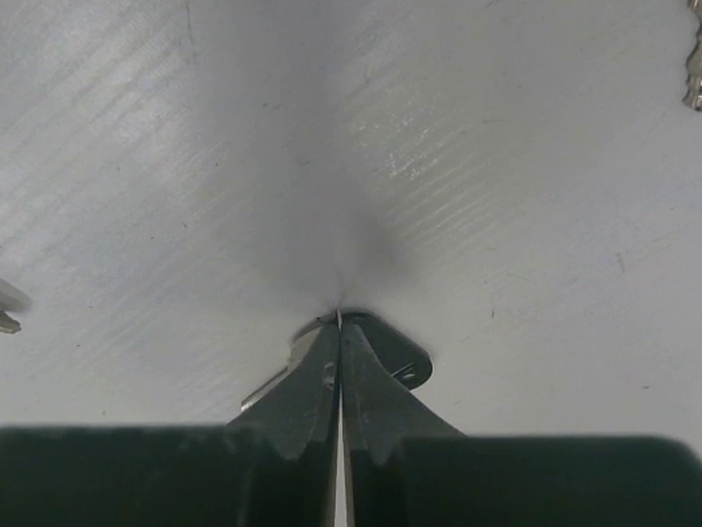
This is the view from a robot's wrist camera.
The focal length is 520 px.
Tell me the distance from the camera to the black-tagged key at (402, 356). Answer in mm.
174
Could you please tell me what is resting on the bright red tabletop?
The surface is actually pale grey or white rather than red, and a few small metallic and dark items are on it.
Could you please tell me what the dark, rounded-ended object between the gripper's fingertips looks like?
It looks like the black plastic head of a key.
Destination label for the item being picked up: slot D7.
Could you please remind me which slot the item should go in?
Slot D7.
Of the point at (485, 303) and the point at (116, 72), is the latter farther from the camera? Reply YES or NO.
NO
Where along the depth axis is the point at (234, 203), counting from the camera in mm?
130
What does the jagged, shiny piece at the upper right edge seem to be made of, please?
It seems to be made of metal.
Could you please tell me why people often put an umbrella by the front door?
Keeping it there makes it easy to grab on the way out when it looks like rain.
